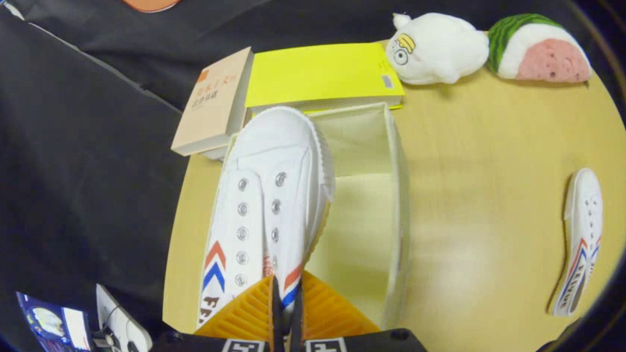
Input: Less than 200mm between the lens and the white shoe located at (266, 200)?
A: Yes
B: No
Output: A: Yes
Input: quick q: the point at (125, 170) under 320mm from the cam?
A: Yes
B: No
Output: B: No
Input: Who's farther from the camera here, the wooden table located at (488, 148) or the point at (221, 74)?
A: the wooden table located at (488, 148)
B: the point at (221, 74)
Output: B: the point at (221, 74)
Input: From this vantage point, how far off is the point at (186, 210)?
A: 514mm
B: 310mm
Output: A: 514mm
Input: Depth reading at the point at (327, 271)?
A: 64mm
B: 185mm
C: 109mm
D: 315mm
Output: D: 315mm
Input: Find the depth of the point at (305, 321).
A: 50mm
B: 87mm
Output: B: 87mm
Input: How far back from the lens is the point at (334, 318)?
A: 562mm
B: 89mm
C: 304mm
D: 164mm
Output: B: 89mm
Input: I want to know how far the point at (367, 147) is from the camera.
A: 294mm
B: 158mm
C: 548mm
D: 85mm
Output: A: 294mm
